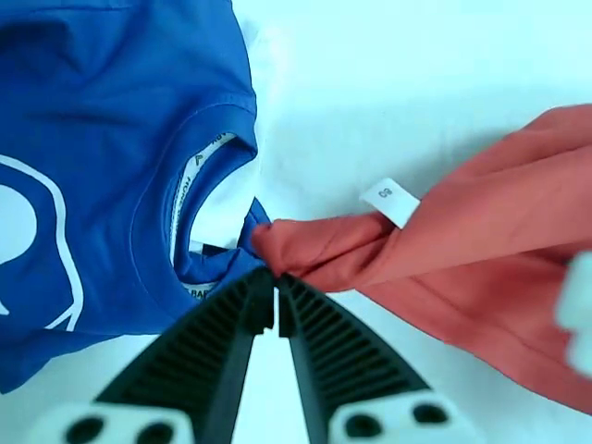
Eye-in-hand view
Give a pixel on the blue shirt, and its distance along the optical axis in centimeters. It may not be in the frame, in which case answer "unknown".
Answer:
(102,156), 19.1 cm
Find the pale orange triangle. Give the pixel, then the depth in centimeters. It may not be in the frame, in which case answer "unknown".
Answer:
unknown
